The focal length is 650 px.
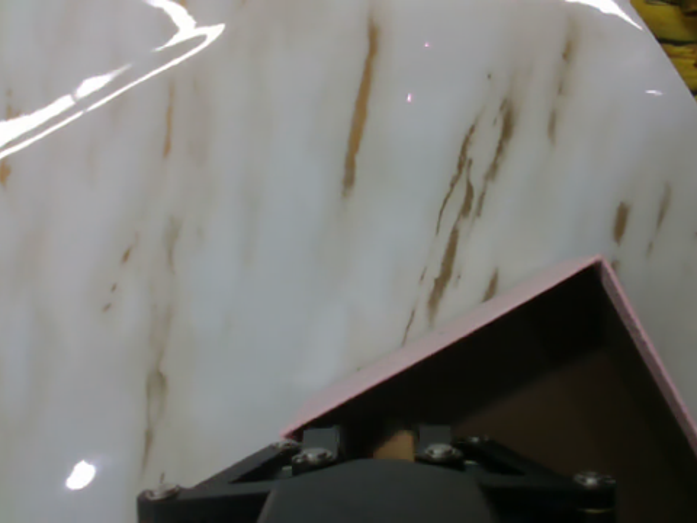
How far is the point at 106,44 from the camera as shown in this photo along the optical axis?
0.340 metres

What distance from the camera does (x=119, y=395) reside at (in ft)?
1.102

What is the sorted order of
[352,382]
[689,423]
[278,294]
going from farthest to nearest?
1. [278,294]
2. [352,382]
3. [689,423]

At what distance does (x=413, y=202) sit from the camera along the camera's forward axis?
32.7 cm

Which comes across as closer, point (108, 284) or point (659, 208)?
point (659, 208)

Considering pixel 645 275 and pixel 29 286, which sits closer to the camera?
pixel 645 275

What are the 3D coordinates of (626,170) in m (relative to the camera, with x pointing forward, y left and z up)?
(0.318, -0.138, 0.045)

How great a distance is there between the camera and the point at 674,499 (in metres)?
0.309

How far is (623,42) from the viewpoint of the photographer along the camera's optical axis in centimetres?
31.8

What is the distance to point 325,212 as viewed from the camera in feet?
1.083

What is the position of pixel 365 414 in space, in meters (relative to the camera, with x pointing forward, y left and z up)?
(0.323, -0.008, -0.075)

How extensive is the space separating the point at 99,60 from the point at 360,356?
0.199 meters

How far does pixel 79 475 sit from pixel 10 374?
6.1 cm

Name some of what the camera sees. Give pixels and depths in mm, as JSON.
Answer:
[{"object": "pink box", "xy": [648, 349], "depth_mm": 246}]

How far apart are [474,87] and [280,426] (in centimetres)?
19.4

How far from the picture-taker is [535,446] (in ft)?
1.038

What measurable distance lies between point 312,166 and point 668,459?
0.736 ft

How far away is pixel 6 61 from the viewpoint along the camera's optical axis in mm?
344
